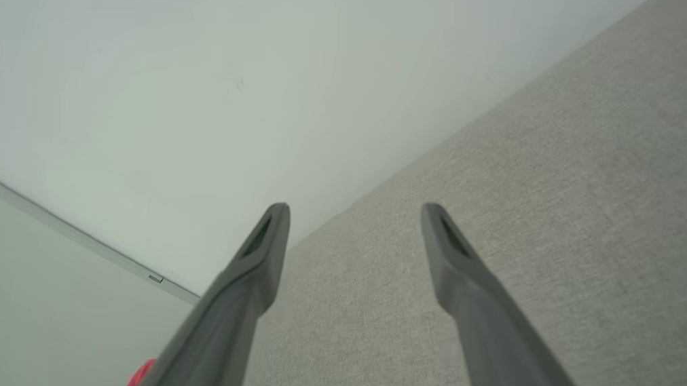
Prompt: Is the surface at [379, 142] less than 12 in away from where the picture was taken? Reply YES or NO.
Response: NO

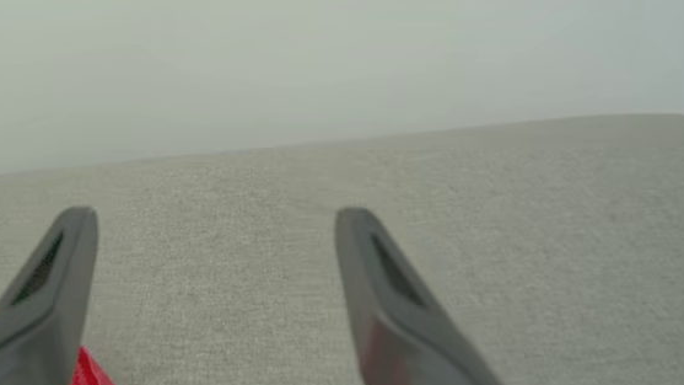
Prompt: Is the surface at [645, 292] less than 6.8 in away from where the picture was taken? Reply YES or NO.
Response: NO

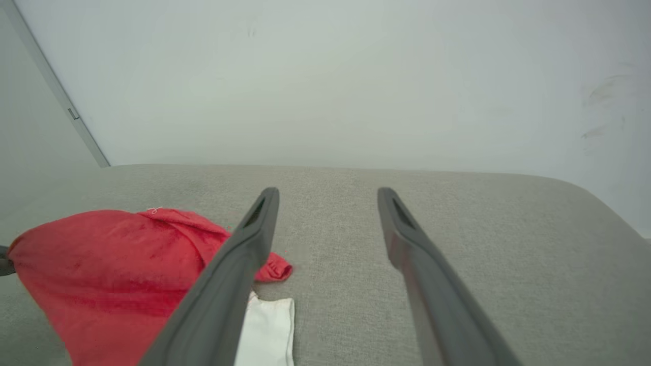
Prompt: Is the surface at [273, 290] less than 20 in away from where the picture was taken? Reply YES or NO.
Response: YES

